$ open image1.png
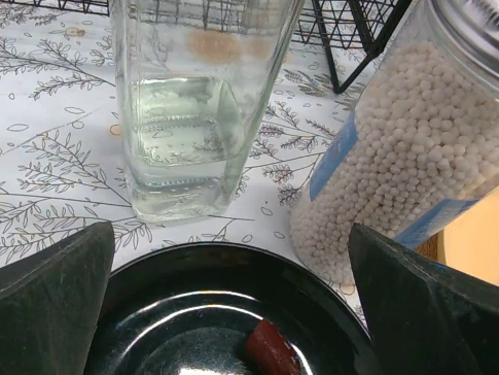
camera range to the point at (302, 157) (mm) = 252
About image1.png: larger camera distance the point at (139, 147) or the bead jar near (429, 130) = point at (139, 147)
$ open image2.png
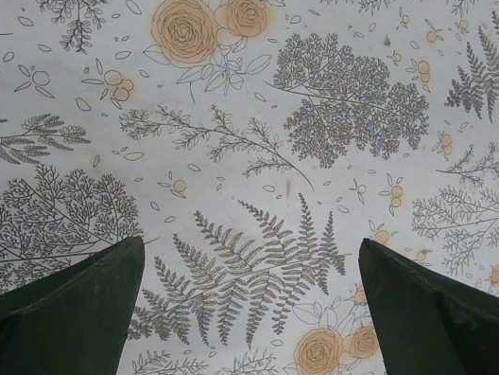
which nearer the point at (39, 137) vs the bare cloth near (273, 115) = point at (39, 137)
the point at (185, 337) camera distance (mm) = 236
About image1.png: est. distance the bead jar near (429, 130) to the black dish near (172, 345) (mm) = 132
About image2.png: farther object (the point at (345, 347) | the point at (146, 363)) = point at (345, 347)
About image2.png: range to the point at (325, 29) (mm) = 254
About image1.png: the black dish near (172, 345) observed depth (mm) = 173
